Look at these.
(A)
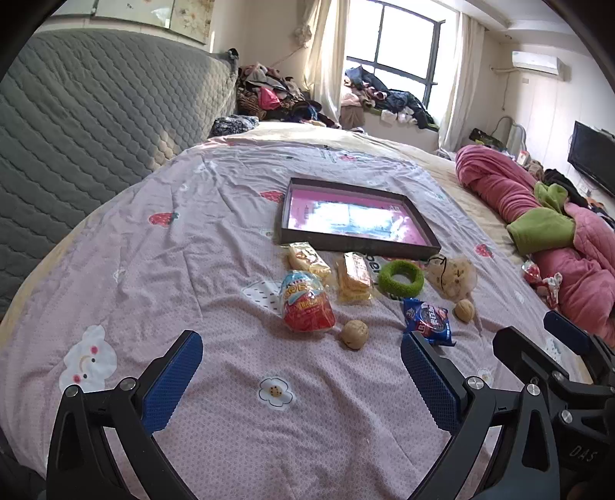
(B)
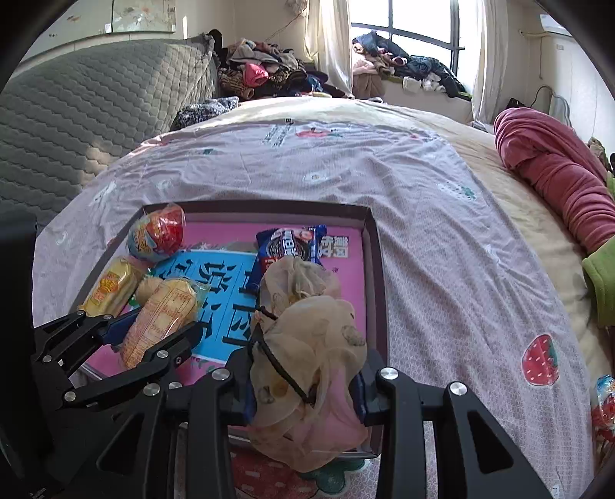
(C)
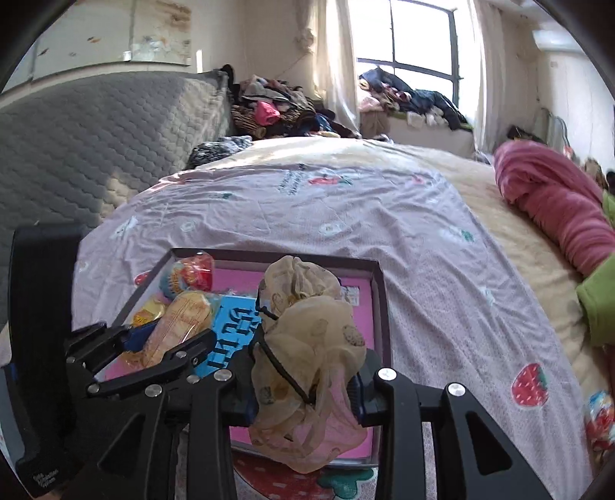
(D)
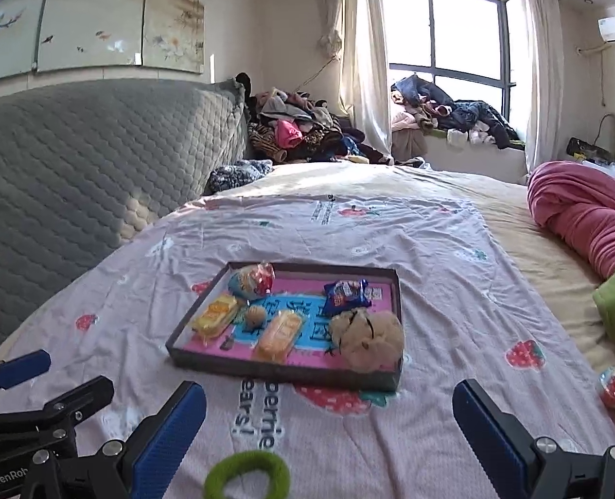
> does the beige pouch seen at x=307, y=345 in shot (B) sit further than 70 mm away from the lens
Yes
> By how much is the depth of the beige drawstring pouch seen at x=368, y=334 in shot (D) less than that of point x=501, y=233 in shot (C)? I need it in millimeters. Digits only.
84
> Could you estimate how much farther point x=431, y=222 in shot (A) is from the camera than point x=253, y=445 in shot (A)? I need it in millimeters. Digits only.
370
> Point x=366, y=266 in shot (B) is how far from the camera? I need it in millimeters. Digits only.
216
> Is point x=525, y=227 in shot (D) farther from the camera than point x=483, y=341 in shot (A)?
Yes
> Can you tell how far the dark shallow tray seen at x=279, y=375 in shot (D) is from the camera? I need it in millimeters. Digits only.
323
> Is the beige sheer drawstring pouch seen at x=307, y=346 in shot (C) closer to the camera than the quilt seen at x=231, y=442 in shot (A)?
Yes
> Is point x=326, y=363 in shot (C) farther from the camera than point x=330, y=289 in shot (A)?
No
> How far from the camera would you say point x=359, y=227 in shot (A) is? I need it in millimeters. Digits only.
463
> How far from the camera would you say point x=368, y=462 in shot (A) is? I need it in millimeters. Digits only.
148
